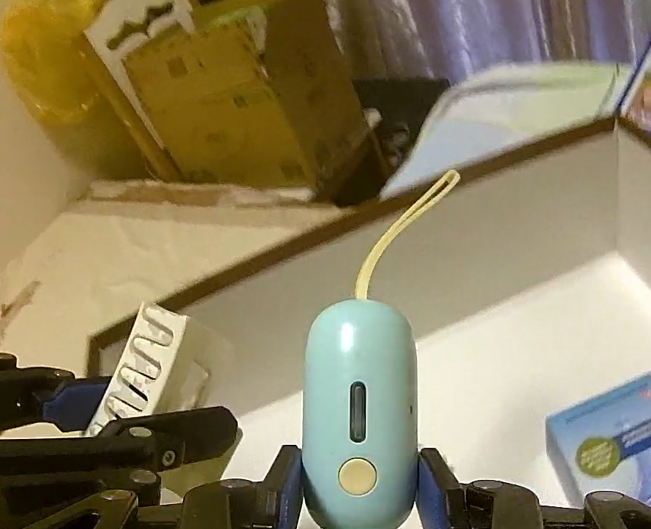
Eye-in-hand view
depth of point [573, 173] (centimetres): 29.9
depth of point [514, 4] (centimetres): 129.6
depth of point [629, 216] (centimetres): 31.5
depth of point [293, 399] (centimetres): 35.8
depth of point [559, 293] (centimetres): 34.4
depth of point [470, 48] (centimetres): 147.5
